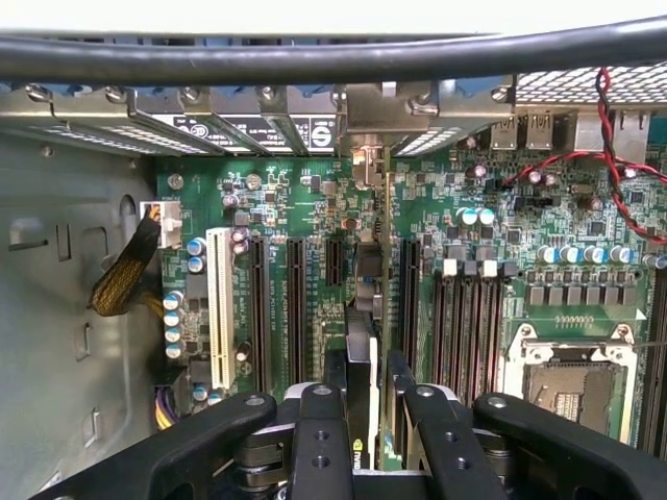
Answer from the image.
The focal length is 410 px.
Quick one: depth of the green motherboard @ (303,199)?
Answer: 22 cm
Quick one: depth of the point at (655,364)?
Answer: 23 cm
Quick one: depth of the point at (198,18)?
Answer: 6 cm
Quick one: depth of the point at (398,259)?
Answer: 22 cm
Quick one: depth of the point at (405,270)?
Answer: 22 cm
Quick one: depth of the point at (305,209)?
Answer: 22 cm
